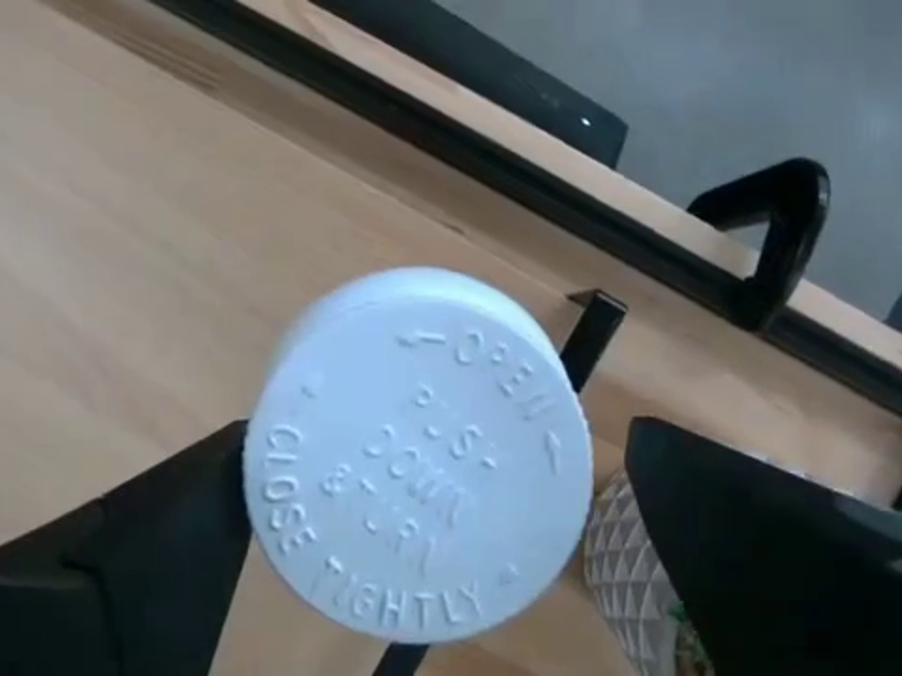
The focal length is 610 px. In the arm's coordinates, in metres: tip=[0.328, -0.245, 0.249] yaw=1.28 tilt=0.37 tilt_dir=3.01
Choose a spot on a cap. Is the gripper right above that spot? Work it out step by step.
Cap: at (419, 451)
Going straight down, the gripper lands at: (453, 442)
Error right in the picture ≈ -0.006 m
Error up in the picture ≈ 0.001 m
Picture right, in the arm's axes = (cos(yaw), sin(yaw)) = (cos(1.28), sin(1.28)) = (0.287, 0.958)
Picture up, in the arm's axes = (-sin(yaw), cos(yaw)) = (-0.958, 0.287)
Move = error right * picture right + error up * picture up = -0.006 * (0.287, 0.958) + 0.001 * (-0.958, 0.287) = (-0.003, -0.005) m
Goal = tip + move = (0.328, -0.245) + (-0.003, -0.005) = (0.325, -0.250) m
Distance to move = sqrt((-0.003)^2 + (-0.005)^2) = 0.006 m
Lined up (within 0.02 m)? 0.006 < 0.02, so yes
